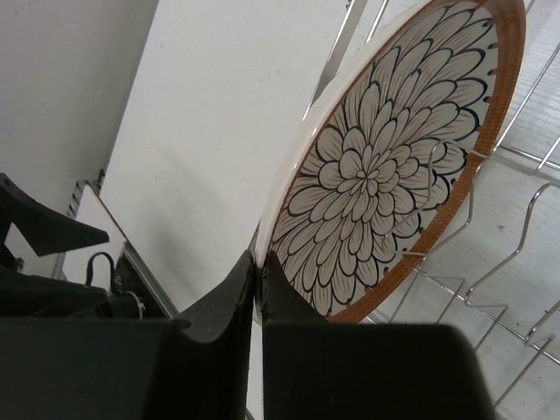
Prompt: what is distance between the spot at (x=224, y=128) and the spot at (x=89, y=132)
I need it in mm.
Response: 394 mm

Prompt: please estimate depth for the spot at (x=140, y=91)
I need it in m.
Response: 0.607 m

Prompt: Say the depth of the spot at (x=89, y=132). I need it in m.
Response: 0.709 m

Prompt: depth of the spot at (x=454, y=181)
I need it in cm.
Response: 25.9 cm

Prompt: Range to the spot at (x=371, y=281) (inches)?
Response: 9.8 in

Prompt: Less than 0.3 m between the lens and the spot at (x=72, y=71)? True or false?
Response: False

